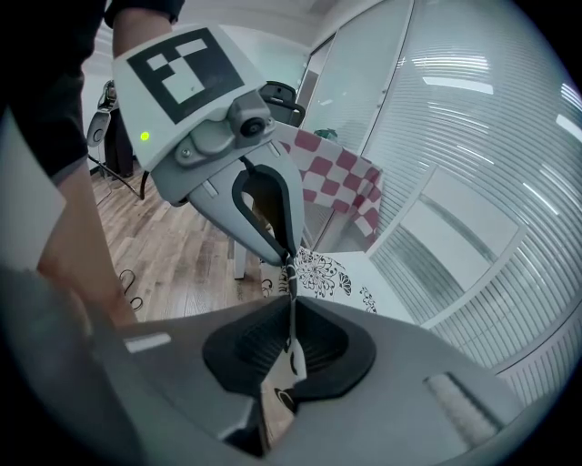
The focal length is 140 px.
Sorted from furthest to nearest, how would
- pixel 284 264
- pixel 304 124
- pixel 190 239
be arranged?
pixel 304 124 > pixel 190 239 > pixel 284 264

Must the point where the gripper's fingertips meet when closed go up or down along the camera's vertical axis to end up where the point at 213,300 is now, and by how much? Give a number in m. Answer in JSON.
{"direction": "down", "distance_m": 0.324}

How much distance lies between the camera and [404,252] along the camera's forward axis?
0.475 meters

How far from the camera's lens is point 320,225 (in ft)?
3.416

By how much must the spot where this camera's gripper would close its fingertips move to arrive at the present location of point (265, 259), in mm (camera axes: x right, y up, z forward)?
(-17, 24, 17)

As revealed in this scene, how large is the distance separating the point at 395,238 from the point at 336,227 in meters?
0.371

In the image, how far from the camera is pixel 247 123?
0.075m

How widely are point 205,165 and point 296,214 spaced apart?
8.9 centimetres

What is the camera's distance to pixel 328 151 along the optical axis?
0.439 metres

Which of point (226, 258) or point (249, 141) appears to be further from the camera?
point (226, 258)

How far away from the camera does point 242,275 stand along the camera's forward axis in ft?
2.399

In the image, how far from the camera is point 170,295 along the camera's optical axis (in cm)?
52.9

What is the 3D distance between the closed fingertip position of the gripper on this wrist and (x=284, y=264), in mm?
30

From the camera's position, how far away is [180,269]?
0.658 meters

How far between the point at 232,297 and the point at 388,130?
46.90 inches

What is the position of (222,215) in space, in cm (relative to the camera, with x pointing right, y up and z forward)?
(-5.3, 1.0, 9.8)

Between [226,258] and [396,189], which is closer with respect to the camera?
[396,189]

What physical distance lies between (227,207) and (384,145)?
0.803m

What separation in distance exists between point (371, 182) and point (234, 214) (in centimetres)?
67.2

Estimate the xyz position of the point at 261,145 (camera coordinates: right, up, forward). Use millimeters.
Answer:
(-26, 72, 106)

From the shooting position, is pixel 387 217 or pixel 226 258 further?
pixel 226 258

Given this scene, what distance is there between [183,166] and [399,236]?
2.291 ft

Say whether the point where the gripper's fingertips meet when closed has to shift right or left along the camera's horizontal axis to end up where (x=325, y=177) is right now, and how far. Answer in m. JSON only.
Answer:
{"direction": "right", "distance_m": 0.143}

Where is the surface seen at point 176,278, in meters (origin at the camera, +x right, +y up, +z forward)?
(-0.647, -0.283, 0.613)

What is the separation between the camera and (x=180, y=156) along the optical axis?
0.223 ft

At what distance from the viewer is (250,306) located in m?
0.080

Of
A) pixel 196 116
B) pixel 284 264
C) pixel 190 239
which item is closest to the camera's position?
pixel 196 116
